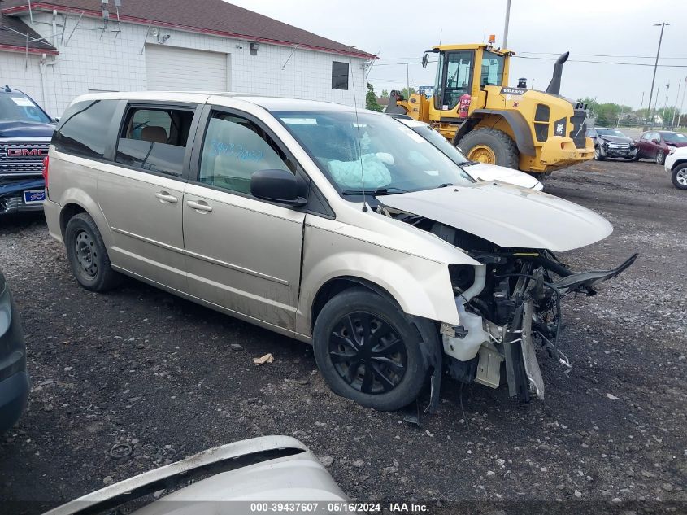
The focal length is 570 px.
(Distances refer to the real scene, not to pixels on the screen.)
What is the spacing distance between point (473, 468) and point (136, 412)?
201 cm

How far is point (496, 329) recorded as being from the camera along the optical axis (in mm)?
3137

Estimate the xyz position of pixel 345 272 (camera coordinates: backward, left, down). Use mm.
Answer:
(-3389, -10, 92)

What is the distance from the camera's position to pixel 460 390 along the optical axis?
12.2 feet

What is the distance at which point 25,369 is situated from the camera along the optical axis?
2.78 m

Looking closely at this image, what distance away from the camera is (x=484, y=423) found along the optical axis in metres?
3.44

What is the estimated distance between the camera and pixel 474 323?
123 inches

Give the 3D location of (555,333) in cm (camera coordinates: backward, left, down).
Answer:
(-355, -133, 47)

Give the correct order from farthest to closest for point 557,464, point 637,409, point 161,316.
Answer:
point 161,316 → point 637,409 → point 557,464

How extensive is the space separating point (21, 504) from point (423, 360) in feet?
6.96

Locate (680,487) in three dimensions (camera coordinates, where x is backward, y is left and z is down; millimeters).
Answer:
(-2922, -1736, 1187)

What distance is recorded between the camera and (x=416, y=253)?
313cm

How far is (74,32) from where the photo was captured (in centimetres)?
1554

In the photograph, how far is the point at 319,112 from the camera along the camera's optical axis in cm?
420

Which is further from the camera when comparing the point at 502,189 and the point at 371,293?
the point at 502,189

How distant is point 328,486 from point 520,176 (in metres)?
8.04

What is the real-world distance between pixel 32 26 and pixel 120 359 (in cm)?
1543

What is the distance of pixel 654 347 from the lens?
15.2 ft

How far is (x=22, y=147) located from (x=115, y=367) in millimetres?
4934

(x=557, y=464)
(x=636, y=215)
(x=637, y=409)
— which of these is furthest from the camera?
(x=636, y=215)

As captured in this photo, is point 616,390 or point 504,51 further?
point 504,51

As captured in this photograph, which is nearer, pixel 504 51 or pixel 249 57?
pixel 504 51

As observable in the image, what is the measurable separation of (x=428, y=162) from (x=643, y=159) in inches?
916
